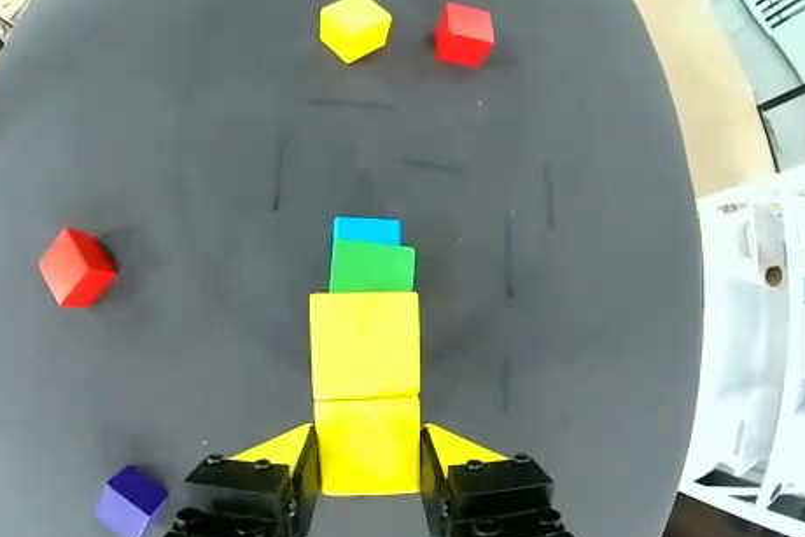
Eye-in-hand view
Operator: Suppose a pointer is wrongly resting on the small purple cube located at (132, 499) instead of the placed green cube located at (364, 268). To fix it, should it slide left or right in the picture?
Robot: right
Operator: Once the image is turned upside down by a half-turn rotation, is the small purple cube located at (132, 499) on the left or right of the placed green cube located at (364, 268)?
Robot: right
